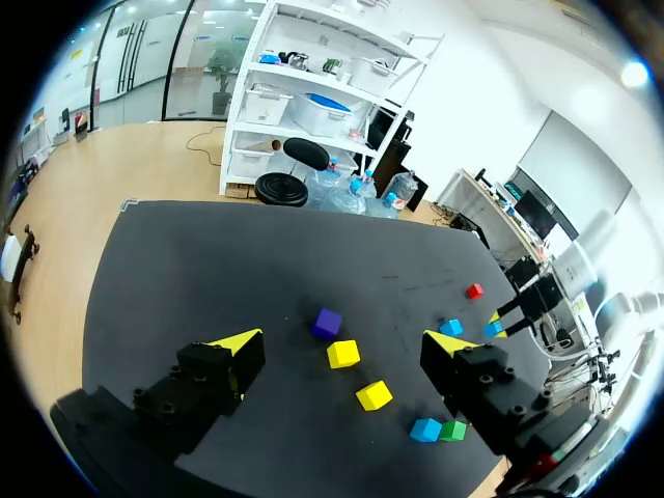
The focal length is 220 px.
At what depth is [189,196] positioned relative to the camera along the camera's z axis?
1.26m

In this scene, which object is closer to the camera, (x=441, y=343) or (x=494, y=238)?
(x=441, y=343)

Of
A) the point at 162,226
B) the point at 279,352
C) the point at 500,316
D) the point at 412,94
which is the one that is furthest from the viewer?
the point at 412,94

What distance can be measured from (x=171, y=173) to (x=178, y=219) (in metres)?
1.63

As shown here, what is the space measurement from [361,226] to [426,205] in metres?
2.48

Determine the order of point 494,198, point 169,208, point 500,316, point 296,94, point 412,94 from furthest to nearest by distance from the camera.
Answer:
point 494,198 → point 296,94 → point 412,94 → point 500,316 → point 169,208

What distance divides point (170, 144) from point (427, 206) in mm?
3151

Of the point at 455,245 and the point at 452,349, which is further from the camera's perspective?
the point at 455,245

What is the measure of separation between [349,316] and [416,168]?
237.0cm

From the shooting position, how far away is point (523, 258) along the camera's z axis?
6.002ft

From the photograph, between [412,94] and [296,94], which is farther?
[296,94]

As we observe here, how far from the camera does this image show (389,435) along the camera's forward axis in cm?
21.4

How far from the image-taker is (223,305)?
0.25 meters

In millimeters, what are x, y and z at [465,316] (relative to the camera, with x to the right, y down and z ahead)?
(289, 149, 439)

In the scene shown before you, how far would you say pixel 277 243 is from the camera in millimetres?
366

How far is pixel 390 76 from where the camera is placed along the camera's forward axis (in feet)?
3.42

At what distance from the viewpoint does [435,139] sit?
1.99 meters

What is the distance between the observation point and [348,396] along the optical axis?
239 mm

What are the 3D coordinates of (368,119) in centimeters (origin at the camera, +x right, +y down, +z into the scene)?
(24.2, -120.2, 169.0)

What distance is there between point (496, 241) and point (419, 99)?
83.87 inches

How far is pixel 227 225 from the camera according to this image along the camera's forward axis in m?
0.34

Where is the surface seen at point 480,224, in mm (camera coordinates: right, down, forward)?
(2027, -423, 2707)

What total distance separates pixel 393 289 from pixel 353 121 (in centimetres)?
179.5
